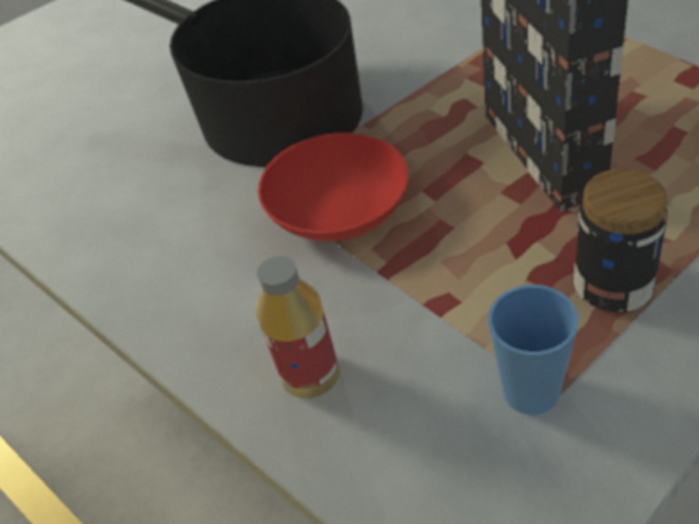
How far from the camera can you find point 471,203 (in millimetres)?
854

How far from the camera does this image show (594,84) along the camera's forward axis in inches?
28.43

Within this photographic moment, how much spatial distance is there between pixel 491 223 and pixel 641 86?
0.977ft

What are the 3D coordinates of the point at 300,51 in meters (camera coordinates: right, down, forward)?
(-0.060, -0.266, 1.048)

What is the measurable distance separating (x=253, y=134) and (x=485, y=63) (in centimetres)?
26.6

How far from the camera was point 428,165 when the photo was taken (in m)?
0.907

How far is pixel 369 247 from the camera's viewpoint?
83.2 centimetres

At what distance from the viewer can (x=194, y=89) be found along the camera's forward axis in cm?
90.2

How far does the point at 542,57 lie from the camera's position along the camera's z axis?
2.434ft

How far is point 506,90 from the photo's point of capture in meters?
0.860

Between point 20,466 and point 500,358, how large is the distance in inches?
13.51

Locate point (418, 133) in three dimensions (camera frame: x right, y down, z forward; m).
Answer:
(0.080, -0.150, 0.949)

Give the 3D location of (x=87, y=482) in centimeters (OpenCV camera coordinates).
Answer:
(-43.8, 37.4, 144.9)

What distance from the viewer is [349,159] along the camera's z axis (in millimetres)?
902

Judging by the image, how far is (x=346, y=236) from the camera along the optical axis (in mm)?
805
